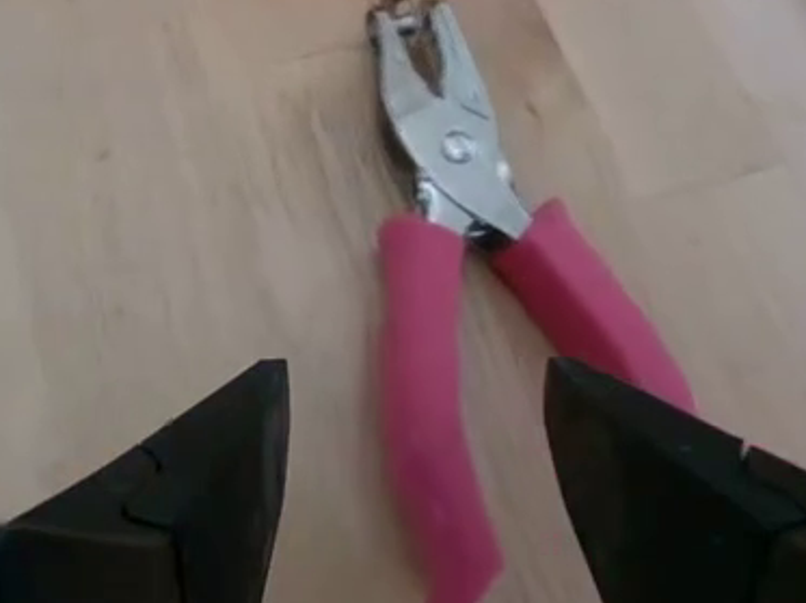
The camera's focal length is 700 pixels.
Q1. What would it take, sideways and vertically, for the arm to point at the pink-handled pliers at pixel [439, 111]?
1) 0.010 metres to the right and 0.033 metres up
2) 0.010 metres to the right and 0.033 metres down
A1. 1) 0.010 metres to the right and 0.033 metres up

Q2. Determine if the end effector, advanced 0.093 metres along its pointing direction, would still be short of the pink-handled pliers at pixel [439, 111].
1) Yes
2) No
A2. 2) No

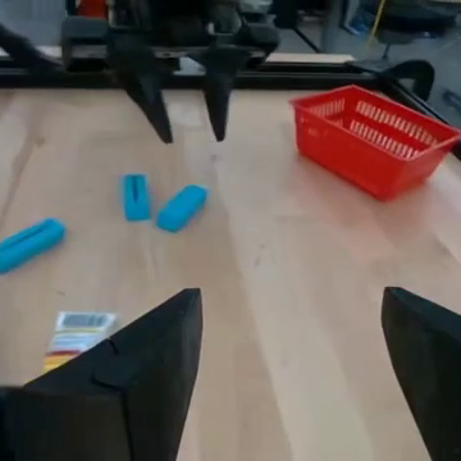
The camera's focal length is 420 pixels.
Q3. Determine if the end effector, advanced 0.5 metres along its pointing direction, would still be short of the light-blue block at pixel [186, 204].
1) No
2) Yes
A3. 1) No

